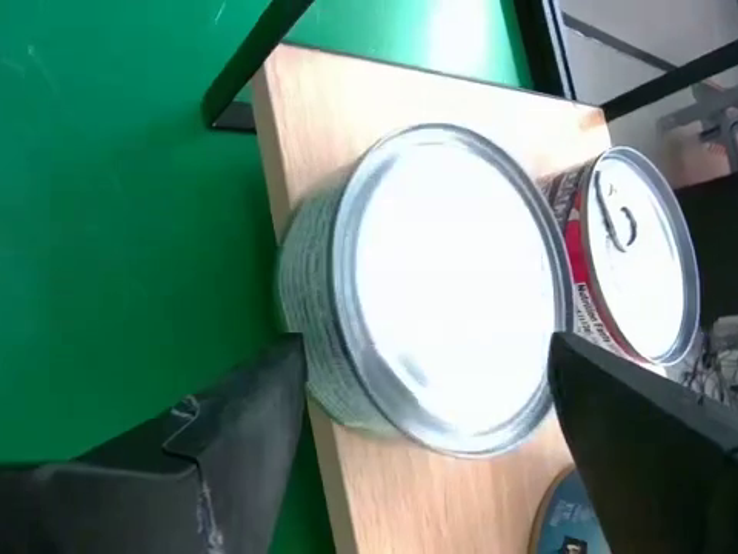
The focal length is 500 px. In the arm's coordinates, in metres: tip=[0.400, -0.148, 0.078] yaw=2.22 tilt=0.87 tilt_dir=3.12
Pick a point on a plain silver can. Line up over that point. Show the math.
Plain silver can: at (432, 293)
Where the gripper would land: (419, 360)
Offset right in the image ≈ 0.003 m
Offset up in the image ≈ 0.016 m
Image right, in the arm's axes = (cos(yaw), sin(yaw)) = (cos(2.22), sin(2.22)) = (-0.605, 0.797)
Image up, in the arm's axes = (-sin(yaw), cos(yaw)) = (-0.797, -0.605)
Move = offset right × image right + offset up × image up = 0.003 × (-0.605, 0.797) + 0.016 × (-0.797, -0.605) = (-0.015, -0.007) m
Target = tip + move = (0.400, -0.148) + (-0.015, -0.007) = (0.385, -0.155) m
Distance to move = √((-0.015)² + (-0.007)²) = 0.017 m
Lined up before moving (within 0.02 m)? 0.017 < 0.02, so yes
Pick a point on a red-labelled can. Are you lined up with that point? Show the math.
Red-labelled can: at (632, 262)
Where the gripper would land: (419, 360)
Offset right in the image ≈ 0.105 m
Offset up in the image ≈ 0.044 m
Image right, in the arm's axes = (cos(yaw), sin(yaw)) = (cos(2.22), sin(2.22)) = (-0.605, 0.797)
Image up, in the arm's axes = (-sin(yaw), cos(yaw)) = (-0.797, -0.605)
Move = offset right × image right + offset up × image up = 0.105 × (-0.605, 0.797) + 0.044 × (-0.797, -0.605) = (-0.099, 0.057) m
Target = tip + move = (0.400, -0.148) + (-0.099, 0.057) = (0.301, -0.091) m
Distance to move = √((-0.099)² + 0.057²) = 0.114 m
Lined up (within 0.02 m)? 0.114 ≥ 0.02, so no
